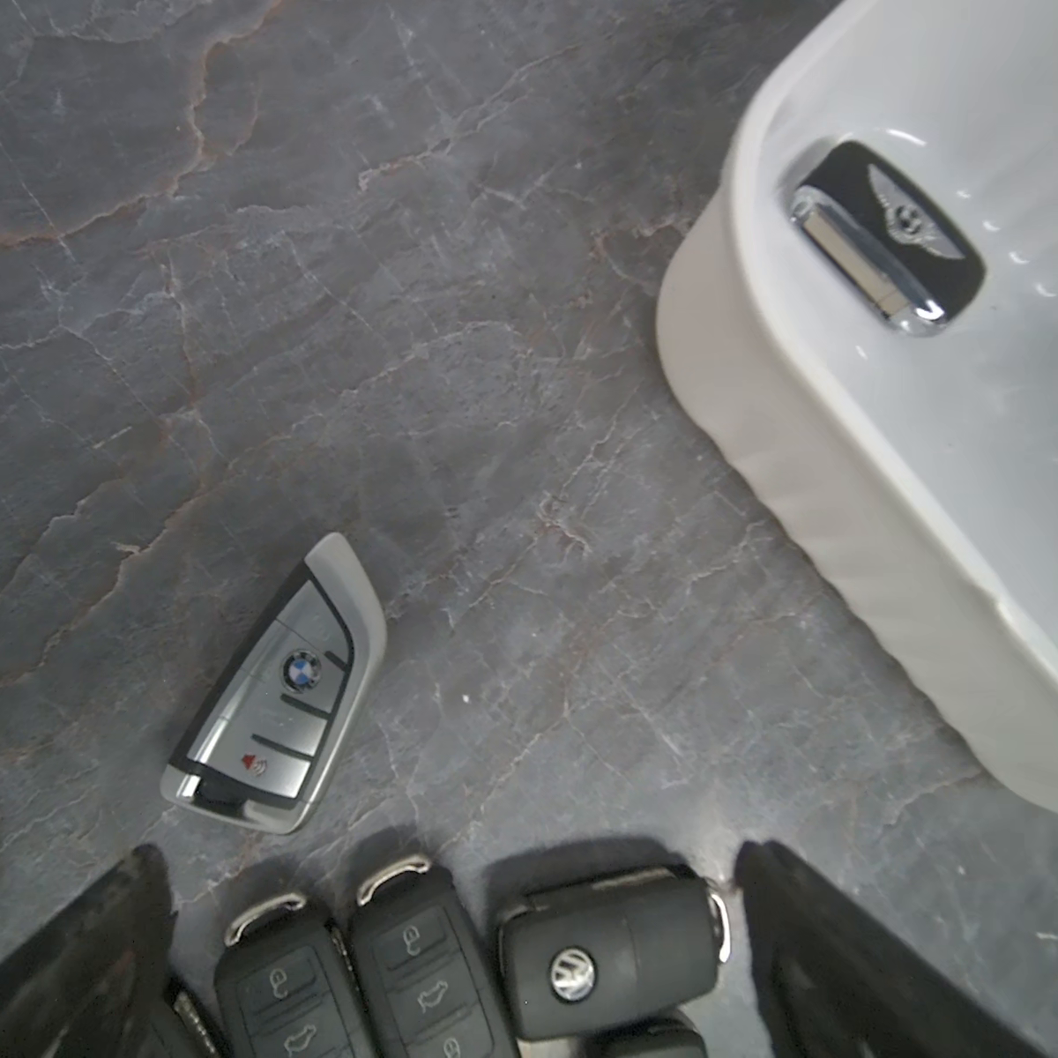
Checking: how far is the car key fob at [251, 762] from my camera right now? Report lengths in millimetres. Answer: 157 mm
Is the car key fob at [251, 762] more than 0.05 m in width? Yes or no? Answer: No
